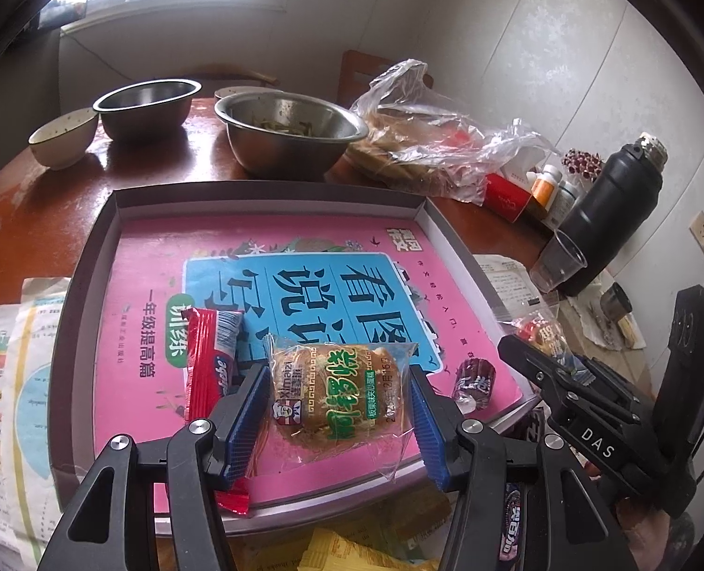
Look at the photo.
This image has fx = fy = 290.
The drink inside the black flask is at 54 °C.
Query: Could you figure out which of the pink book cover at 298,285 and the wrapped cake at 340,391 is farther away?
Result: pink book cover
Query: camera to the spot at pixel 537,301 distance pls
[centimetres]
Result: 18.2
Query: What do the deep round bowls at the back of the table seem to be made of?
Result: They seem to be made of shiny metal, probably stainless steel.
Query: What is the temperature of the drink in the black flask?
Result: 54 °C
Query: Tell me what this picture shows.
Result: A black gripper with blue pads reaches towards wrapped snacks on a pink printed surface with a grey rim, on a wooden table that also holds bowls, a plastic bag and a black flask.
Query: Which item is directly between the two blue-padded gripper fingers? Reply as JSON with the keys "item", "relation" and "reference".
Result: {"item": "snack in a clear wrapper", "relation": "between", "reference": "blue-padded gripper fingers"}
